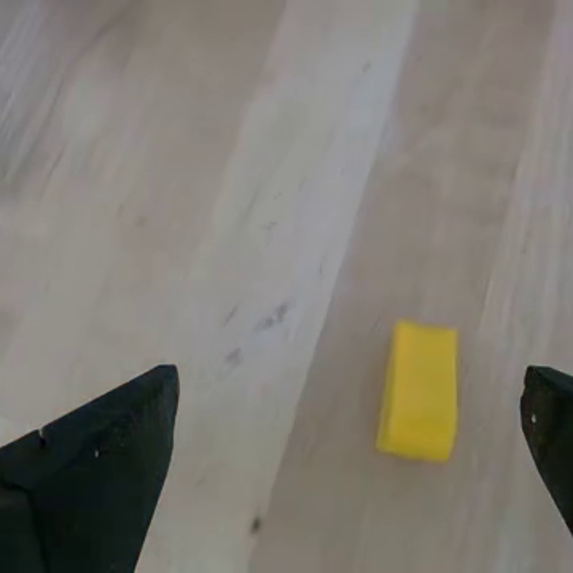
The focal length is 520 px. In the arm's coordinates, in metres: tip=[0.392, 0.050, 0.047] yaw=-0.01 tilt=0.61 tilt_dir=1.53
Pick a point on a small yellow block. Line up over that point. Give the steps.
Small yellow block: pixel (419, 397)
Going straight down, the gripper lands at: (329, 396)
Gap right in the image ≈ 0.023 m
Gap up in the image ≈ -0.002 m
Image right, in the arm's axes = (cos(yaw), sin(yaw)) = (cos(-0.01), sin(-0.01)) = (1.000, -0.010)
Image up, in the arm's axes = (-sin(yaw), cos(yaw)) = (0.010, 1.000)
Move = gap right × image right + gap up × image up = 0.023 × (1.000, -0.010) + (-0.002) × (0.010, 1.000) = (0.023, -0.002) m
Goal = tip + move = (0.392, 0.050) + (0.023, -0.002) = (0.415, 0.048) m
Length of the move = √(0.023² + (-0.002)²) = 0.023 m
Lined up before the move (within 0.02 m)? 0.023 ≥ 0.02, so no
